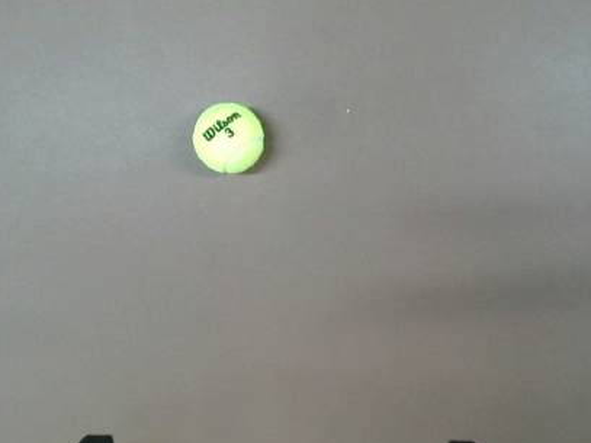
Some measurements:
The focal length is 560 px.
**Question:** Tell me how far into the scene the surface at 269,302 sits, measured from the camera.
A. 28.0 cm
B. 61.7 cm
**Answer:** B

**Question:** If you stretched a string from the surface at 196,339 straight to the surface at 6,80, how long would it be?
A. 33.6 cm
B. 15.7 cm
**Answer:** A

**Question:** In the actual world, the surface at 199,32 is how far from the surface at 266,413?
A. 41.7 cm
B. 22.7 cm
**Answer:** A

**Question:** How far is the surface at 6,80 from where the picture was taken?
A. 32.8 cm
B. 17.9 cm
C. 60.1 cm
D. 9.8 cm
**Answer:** C

